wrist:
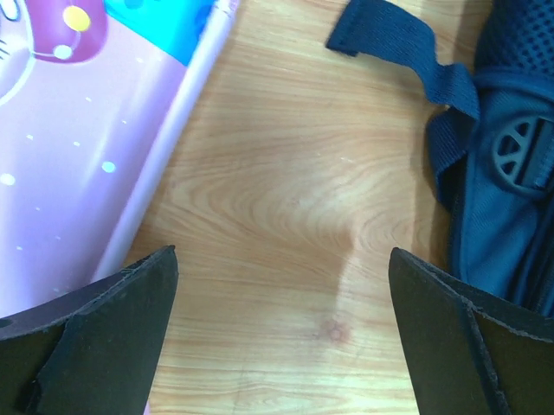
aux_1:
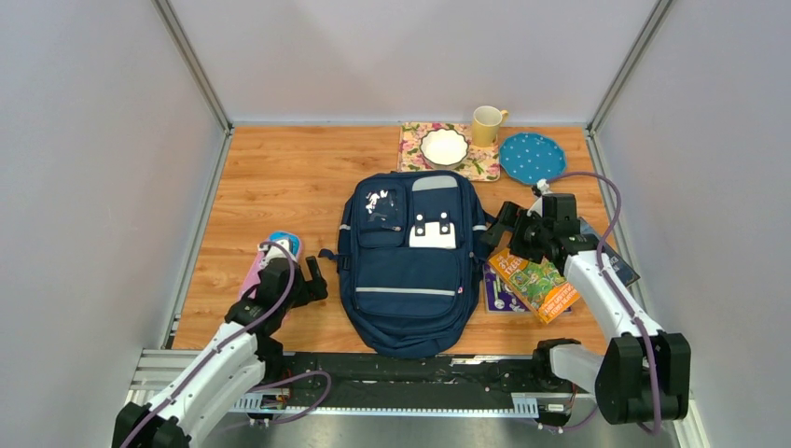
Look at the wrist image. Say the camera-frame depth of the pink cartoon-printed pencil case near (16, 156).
10.3cm.
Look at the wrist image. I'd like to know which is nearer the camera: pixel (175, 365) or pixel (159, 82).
Pixel (159, 82).
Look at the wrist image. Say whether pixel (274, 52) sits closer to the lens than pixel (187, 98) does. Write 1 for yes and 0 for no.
0
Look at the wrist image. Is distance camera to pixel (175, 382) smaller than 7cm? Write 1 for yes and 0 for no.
0
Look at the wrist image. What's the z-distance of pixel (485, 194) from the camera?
15.3cm.
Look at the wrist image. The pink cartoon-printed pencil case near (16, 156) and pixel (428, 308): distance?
12.3cm.
